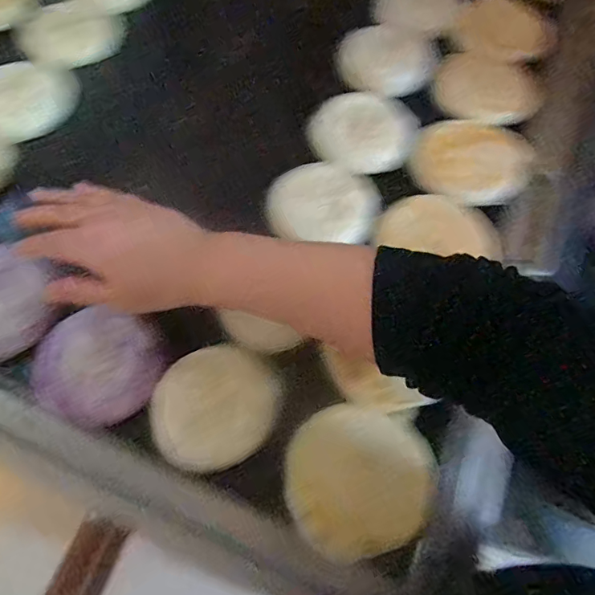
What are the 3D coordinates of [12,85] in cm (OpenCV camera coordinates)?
(-33.5, -24.9, 52.6)

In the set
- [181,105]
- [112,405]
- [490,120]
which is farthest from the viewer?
[181,105]

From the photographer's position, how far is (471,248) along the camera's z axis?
0.449 metres

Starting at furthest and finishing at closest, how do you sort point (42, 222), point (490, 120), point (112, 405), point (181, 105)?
point (181, 105), point (490, 120), point (112, 405), point (42, 222)

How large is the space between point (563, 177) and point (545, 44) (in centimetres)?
21.0

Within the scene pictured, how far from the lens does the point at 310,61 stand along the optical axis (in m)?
0.561

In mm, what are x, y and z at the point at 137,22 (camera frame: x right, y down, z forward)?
(-203, -348, 568)

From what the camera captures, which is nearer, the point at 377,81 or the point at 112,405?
the point at 112,405

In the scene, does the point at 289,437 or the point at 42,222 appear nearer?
the point at 42,222

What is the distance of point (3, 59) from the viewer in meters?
0.537

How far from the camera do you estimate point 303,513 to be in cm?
37.7

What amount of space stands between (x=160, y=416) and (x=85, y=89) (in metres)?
0.411

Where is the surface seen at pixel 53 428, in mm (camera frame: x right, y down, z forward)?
(-200, 106, 386)

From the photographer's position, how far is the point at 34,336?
410 mm

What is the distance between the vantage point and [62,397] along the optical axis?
15.44 inches

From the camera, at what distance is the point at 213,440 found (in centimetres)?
38.0

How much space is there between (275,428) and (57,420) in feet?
0.585

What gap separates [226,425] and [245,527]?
0.254ft

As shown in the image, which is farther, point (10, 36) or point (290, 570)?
point (10, 36)

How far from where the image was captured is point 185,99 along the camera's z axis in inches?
22.38

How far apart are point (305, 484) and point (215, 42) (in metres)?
0.517

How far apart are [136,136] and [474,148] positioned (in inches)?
15.37

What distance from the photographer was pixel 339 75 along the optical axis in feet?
1.822
